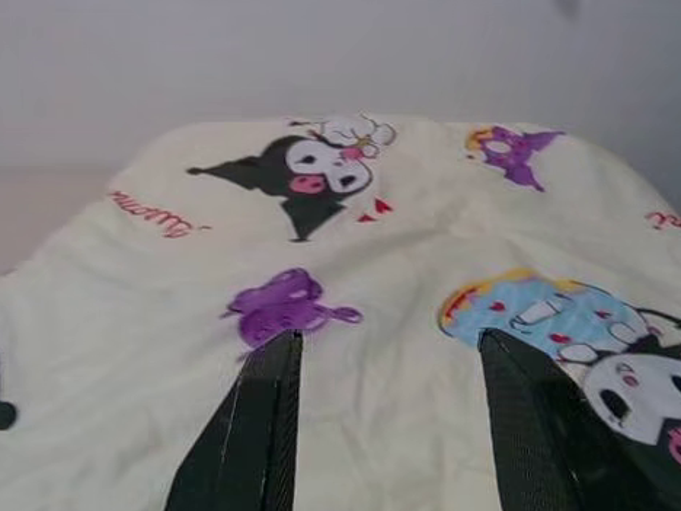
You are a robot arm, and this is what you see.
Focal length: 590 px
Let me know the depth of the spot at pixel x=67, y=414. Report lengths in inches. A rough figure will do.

14 inches

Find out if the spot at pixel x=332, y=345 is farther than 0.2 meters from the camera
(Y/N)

Y

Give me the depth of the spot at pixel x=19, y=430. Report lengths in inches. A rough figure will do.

14 inches

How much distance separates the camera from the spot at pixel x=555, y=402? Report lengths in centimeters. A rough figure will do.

8 centimeters

